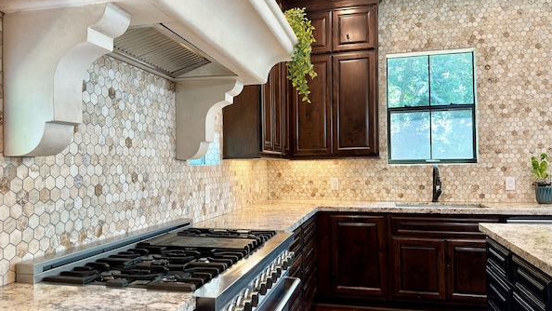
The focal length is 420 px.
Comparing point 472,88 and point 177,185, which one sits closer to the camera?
point 177,185

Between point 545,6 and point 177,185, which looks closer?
point 177,185

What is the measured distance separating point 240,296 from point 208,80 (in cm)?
133

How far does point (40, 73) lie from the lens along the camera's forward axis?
1.24 metres

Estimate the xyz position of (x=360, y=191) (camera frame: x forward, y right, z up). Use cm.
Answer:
(435, 87, -37)

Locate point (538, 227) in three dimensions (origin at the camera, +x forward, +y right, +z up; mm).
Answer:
(2367, 1472, -404)

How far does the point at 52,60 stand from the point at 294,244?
1.98 metres

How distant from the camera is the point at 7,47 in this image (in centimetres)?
129

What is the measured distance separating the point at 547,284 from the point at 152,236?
5.52 feet

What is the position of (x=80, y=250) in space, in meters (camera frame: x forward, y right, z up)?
(1.51, -0.70, -0.34)

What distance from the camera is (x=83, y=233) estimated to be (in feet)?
5.39

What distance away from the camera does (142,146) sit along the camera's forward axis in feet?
6.93

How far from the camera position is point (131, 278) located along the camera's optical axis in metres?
1.29

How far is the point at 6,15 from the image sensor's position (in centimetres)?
129

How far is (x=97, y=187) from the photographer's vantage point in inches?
68.6

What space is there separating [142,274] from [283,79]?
9.35ft

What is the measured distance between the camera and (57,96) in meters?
1.24

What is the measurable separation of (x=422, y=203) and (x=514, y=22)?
1.95 m

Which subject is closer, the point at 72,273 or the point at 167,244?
the point at 72,273

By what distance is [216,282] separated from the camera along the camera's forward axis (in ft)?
4.23

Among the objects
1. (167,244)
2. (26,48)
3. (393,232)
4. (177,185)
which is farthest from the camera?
(393,232)

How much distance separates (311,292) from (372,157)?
138 cm

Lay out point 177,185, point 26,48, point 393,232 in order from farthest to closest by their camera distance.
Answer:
1. point 393,232
2. point 177,185
3. point 26,48
